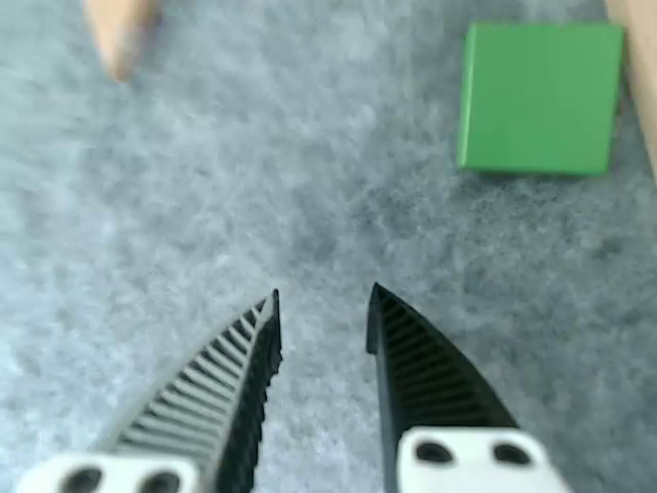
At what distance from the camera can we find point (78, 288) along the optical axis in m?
0.156

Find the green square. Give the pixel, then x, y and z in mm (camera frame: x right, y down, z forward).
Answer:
(539, 98), at (52, -37, 114)

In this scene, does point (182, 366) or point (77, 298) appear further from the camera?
point (77, 298)

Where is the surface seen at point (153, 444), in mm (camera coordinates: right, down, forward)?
(-29, 33, 79)

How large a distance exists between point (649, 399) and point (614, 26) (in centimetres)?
9.6

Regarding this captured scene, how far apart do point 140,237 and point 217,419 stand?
85mm

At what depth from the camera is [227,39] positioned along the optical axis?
5.37 inches

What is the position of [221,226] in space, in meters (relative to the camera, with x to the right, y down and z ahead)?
(-0.033, -0.007, 0.144)

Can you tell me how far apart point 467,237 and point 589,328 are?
0.132 ft

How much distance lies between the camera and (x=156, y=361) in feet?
0.501

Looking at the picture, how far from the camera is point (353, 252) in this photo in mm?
136

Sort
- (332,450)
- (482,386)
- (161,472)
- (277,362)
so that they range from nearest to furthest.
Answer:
(161,472), (482,386), (277,362), (332,450)

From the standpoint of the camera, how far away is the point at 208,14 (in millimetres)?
136

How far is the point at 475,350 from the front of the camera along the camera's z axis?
132 mm

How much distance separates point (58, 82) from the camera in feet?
0.487

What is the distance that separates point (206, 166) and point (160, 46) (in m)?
0.038

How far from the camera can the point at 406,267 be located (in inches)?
5.27

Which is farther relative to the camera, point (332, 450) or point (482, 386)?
point (332, 450)
